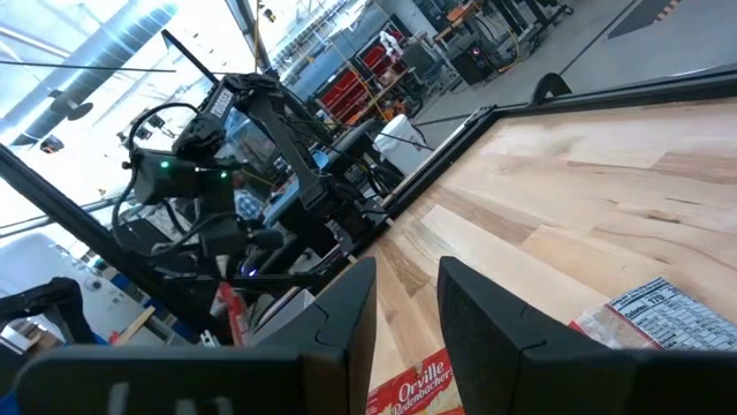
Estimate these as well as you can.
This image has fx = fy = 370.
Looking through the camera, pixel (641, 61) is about 234 centimetres away.
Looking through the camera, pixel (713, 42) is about 197 centimetres away.
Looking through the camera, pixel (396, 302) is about 55 centimetres away.
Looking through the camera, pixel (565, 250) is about 38 centimetres away.
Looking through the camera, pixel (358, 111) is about 490 centimetres away.
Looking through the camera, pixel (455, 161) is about 89 centimetres away.
